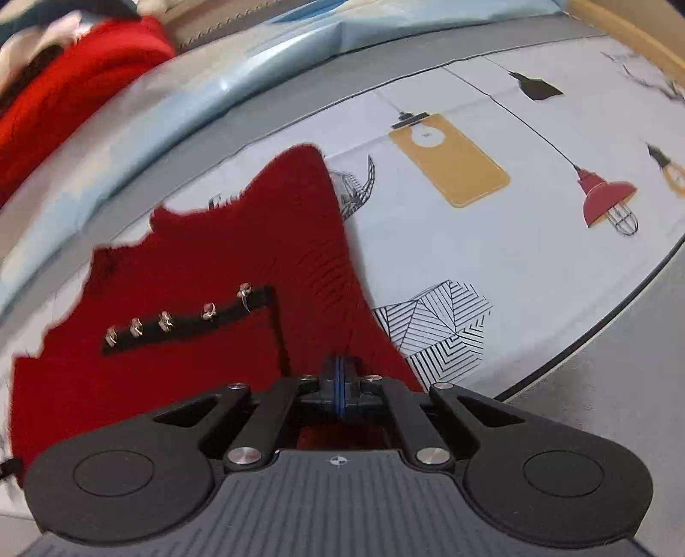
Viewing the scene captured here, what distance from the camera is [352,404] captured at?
94mm

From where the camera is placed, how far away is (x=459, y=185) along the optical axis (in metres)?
0.23

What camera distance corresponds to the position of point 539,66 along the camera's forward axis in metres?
0.28

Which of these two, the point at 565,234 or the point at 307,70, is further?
the point at 307,70

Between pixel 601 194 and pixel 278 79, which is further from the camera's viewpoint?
pixel 278 79

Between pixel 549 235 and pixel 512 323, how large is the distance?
0.247 ft

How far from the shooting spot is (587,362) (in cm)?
15.1

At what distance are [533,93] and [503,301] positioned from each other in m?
0.26

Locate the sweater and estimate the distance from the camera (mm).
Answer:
(223, 266), 228 mm

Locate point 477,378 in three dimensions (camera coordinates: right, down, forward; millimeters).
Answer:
(81, 53, 171)

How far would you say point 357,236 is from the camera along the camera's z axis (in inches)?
9.24

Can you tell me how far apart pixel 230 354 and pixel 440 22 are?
527 millimetres

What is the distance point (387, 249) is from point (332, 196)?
0.174 ft

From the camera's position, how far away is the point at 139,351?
215 mm

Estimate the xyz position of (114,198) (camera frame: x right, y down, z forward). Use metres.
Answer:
(-0.334, -0.133, 0.383)

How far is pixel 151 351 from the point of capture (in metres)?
0.21

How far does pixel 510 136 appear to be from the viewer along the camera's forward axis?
238 millimetres

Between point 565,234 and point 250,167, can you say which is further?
point 250,167
